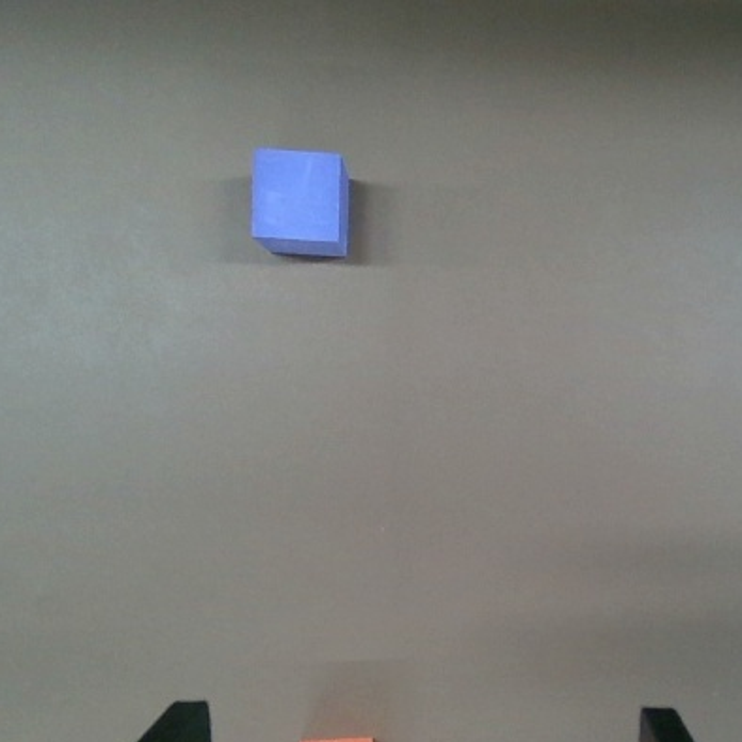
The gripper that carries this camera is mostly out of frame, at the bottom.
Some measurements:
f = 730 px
[INFO] TCP to the blue block along tool axis: 35.9 cm
[INFO] the blue block lateral side vs the fingertips: left
[INFO] the blue block up/down offset (gripper frame): up: 20.3 cm
